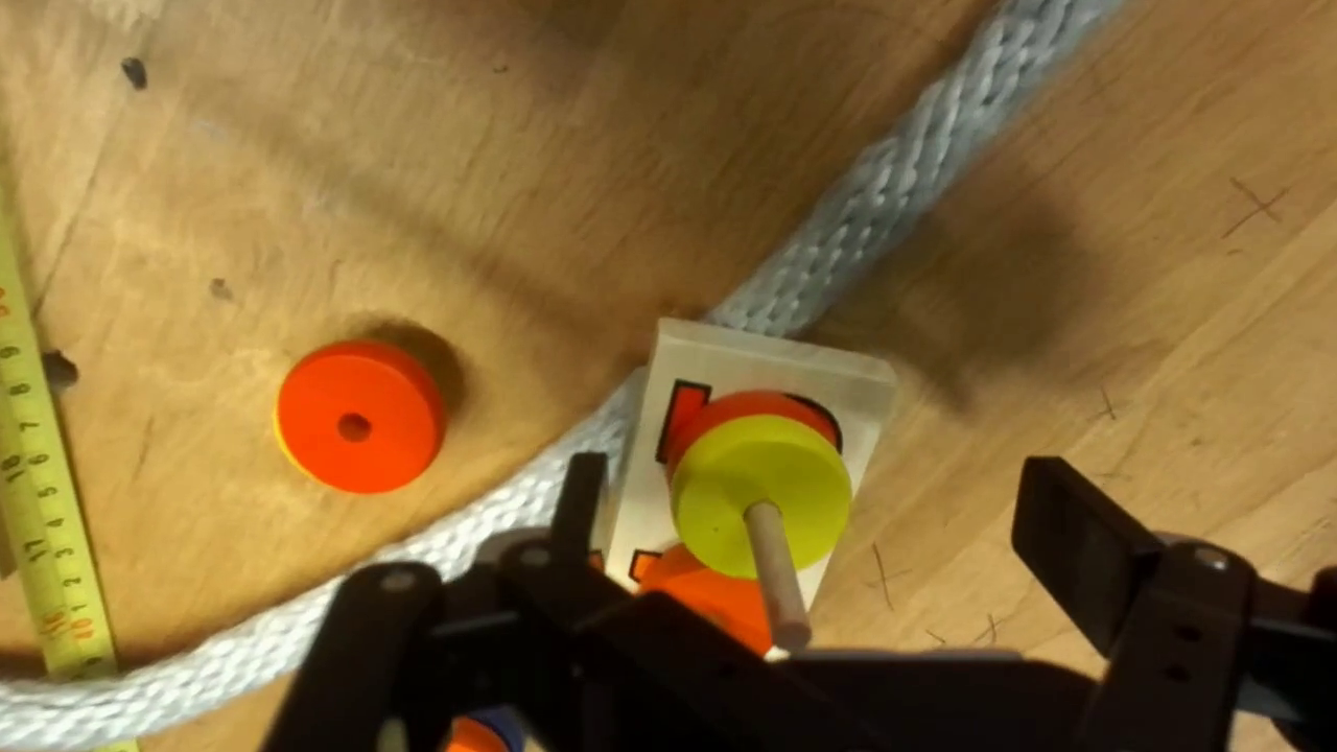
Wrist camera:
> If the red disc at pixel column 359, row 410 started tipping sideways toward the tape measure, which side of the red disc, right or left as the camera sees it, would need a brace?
Left.
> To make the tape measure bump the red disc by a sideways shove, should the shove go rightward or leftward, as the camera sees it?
Rightward.
